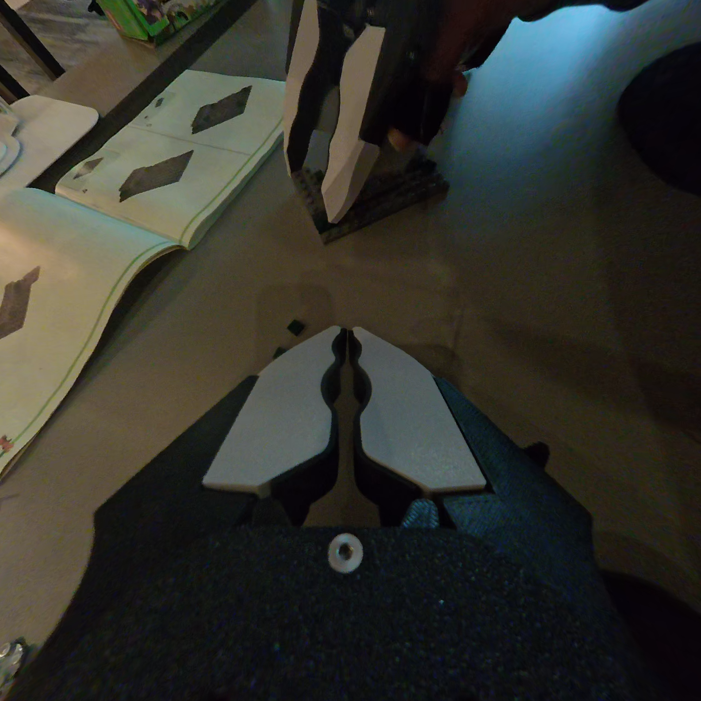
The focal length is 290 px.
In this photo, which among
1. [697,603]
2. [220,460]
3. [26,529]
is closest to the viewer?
[220,460]

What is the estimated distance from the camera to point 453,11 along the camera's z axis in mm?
132

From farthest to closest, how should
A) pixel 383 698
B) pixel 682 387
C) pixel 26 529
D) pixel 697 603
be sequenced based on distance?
pixel 26 529, pixel 682 387, pixel 697 603, pixel 383 698

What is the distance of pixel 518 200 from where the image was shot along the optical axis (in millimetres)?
194

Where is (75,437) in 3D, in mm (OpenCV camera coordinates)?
(-168, 53, 180)

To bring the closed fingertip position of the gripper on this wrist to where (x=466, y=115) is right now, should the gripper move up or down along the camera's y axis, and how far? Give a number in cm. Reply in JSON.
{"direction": "up", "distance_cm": 17.6}

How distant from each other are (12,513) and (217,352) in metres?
0.143

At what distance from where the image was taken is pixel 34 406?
7.46 inches

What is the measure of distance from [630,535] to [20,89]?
220.2cm

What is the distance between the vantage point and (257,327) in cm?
19.0

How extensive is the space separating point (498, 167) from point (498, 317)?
0.391 ft

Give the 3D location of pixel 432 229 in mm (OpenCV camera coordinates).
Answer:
(55, -81, 197)

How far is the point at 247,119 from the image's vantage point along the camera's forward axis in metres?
0.272

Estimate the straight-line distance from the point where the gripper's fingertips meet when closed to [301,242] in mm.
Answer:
102

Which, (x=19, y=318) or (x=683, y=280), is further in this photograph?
(x=19, y=318)

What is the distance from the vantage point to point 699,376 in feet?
0.457

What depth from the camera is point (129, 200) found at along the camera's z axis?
0.249 metres

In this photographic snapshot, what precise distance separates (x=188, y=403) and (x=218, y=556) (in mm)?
149

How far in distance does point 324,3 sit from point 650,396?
260mm

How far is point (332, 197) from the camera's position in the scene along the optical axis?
0.182 m

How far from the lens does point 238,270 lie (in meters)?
0.210

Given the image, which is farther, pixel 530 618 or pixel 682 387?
pixel 682 387

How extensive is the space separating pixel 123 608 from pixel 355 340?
3.56 inches

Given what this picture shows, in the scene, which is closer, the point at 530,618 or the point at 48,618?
the point at 530,618

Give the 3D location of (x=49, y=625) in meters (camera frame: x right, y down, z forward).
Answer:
(-0.146, 0.134, 0.143)

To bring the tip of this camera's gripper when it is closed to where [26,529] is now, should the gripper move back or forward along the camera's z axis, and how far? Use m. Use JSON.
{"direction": "forward", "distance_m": 0.019}

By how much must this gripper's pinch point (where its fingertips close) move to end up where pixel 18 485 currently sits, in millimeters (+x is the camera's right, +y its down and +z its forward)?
(-195, 89, 30)
